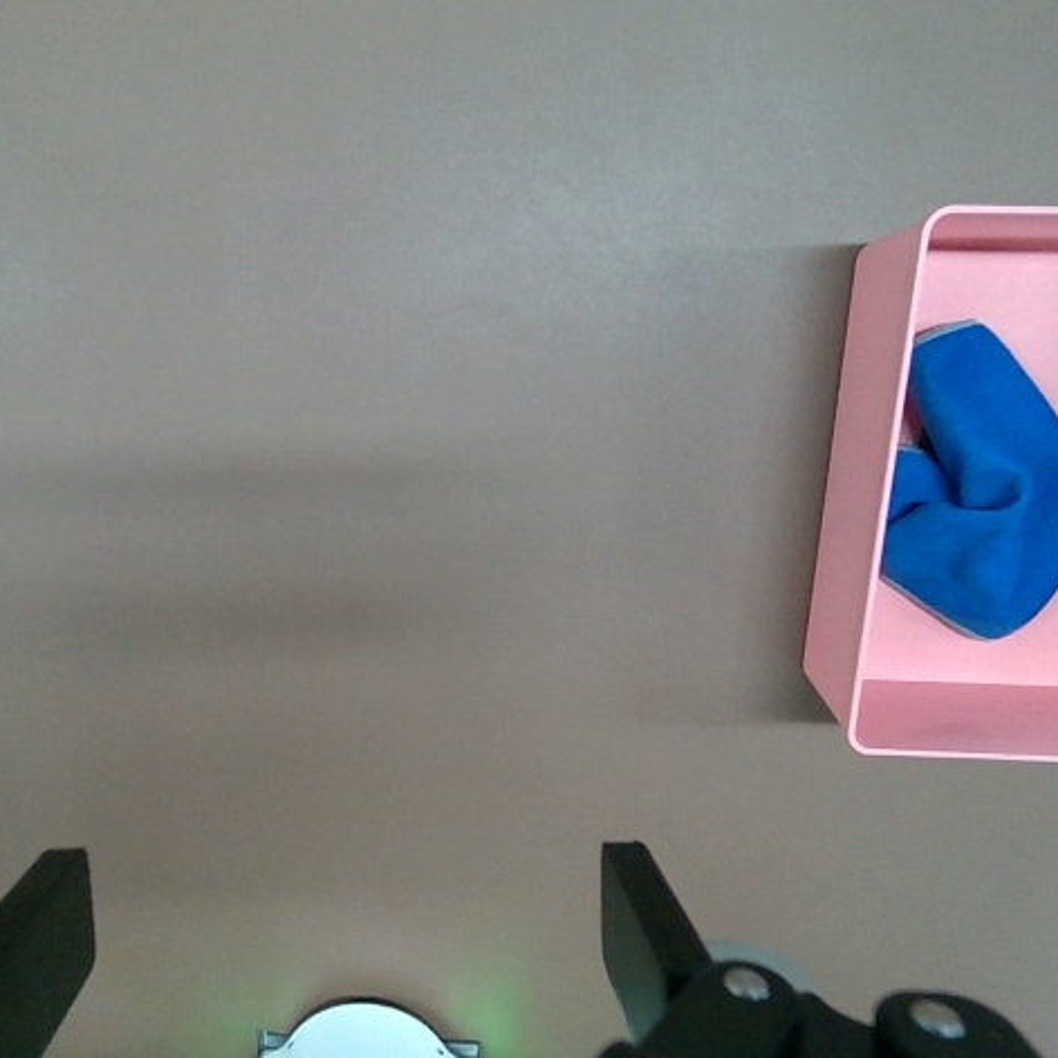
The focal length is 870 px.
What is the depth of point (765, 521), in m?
0.60
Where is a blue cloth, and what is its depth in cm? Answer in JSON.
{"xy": [987, 509], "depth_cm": 53.7}
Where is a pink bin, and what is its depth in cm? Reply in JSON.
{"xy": [917, 689], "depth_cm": 61.0}
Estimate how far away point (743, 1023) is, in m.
0.10
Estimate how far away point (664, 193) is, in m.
0.56
